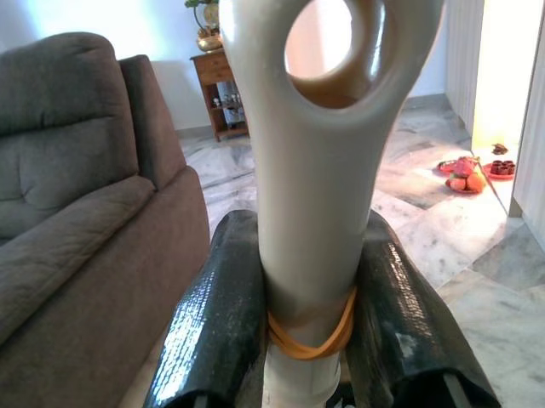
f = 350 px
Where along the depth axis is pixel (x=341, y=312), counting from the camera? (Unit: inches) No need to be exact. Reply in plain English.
From the viewpoint of this photo, pixel (x=341, y=312) is 3 inches away.
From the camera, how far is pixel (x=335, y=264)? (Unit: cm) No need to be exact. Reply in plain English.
The z-distance from the camera to pixel (x=335, y=264) is 6 centimetres.
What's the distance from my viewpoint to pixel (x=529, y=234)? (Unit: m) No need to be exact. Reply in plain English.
The camera is separated from pixel (x=529, y=234) by 1.23 metres.
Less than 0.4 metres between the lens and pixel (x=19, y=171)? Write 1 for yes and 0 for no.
0
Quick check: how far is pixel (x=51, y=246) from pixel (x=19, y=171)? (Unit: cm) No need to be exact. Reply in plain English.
Pixel (x=51, y=246) and pixel (x=19, y=171) sit about 32 centimetres from each other.
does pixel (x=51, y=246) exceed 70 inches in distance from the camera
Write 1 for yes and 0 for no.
0
